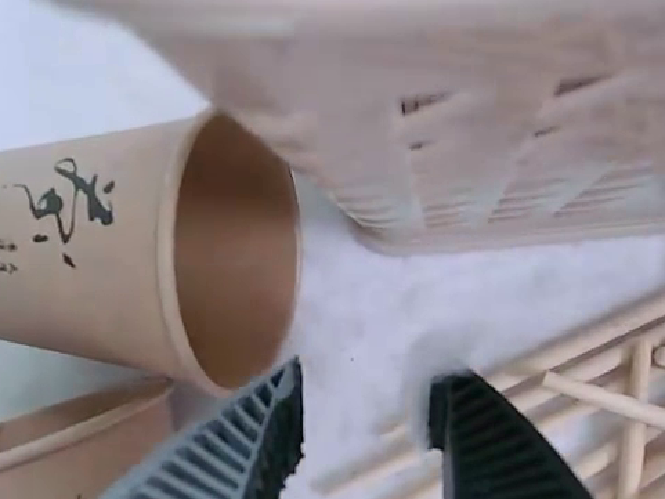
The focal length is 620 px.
| the surface at <169, 179> depth estimate | 13 cm |
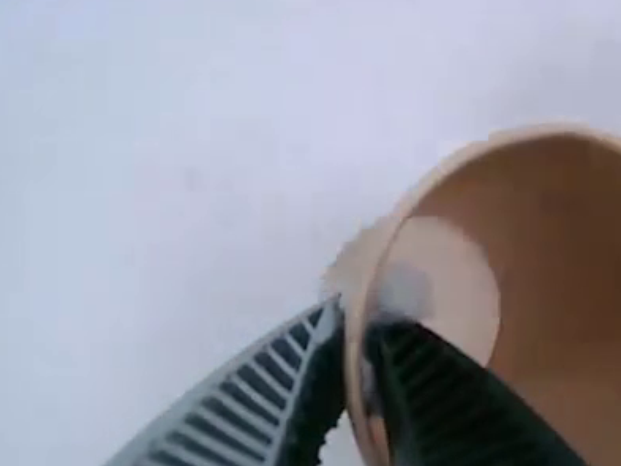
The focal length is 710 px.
| the surface at <357, 199> depth estimate | 26 cm |
